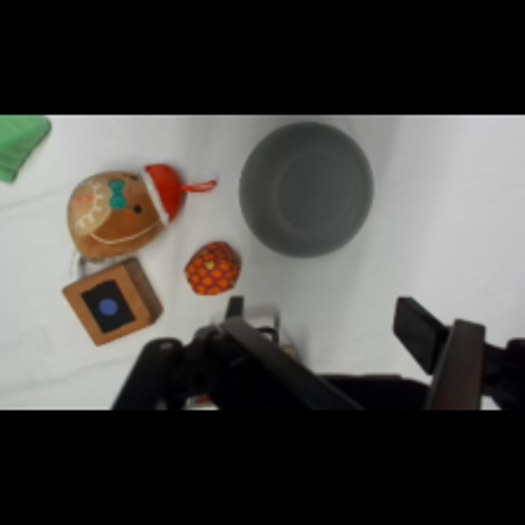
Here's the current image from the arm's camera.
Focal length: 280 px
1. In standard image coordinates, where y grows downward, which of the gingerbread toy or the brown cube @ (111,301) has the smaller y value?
the gingerbread toy
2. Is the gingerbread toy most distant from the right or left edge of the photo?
right
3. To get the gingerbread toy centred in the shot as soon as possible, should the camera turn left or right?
left
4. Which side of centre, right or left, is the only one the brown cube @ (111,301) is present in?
left
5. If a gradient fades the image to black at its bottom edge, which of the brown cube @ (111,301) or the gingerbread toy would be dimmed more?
the brown cube
